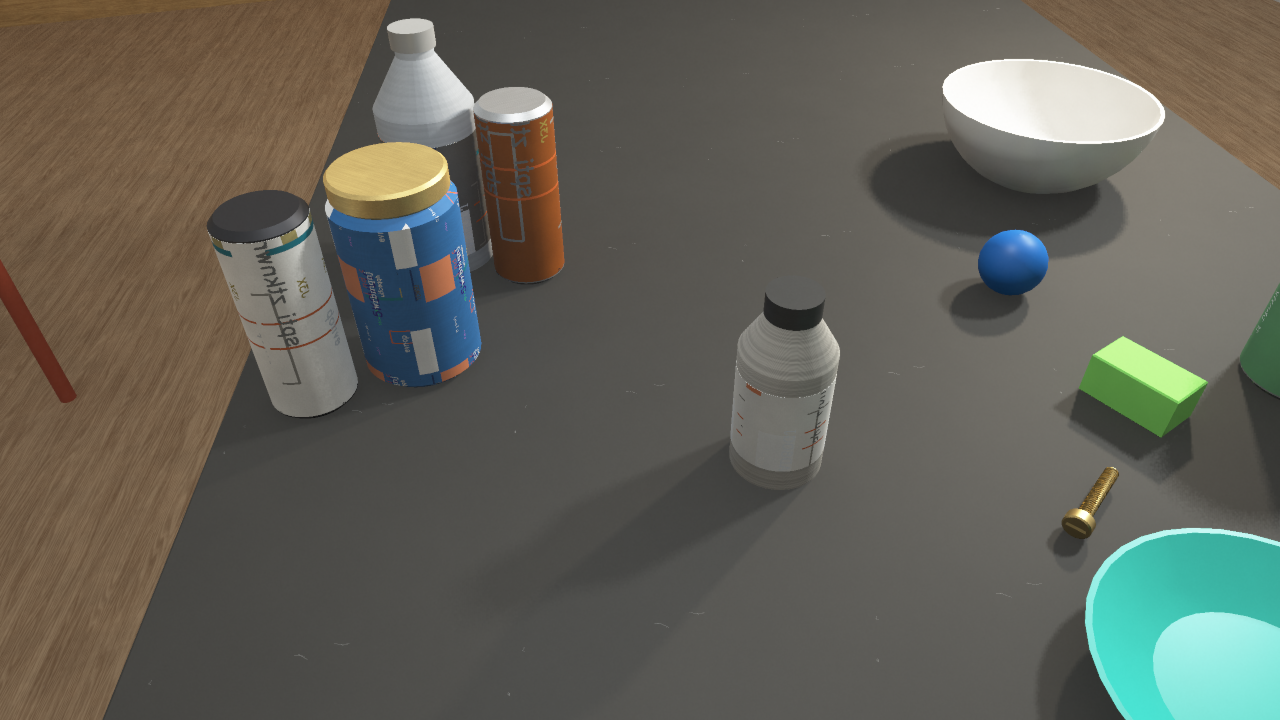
(1) Is it more than 30cm from the camera to the block at pixel 1142,386?
Solution: yep
(2) Give the depth of the can at pixel 285,301 relative to the camera. A rough figure will do.
Solution: Its depth is about 48cm.
(3) What distance separates the bowl at pixel 1047,115 from the camera? A rough figure will do.
Solution: Approximately 81cm.
(4) How much further away from here is the spot at pixel 1084,311 than the spot at pixel 263,271? A rough figure will do.
Solution: Roughly 15cm.
(5) What distance separates the spot at pixel 945,353 from the camera? A rough figure will do.
Solution: It's 58cm away.
(6) Relative to the camera, is the spot at pixel 428,285 nearer than the spot at pixel 1147,582?
Solution: nope
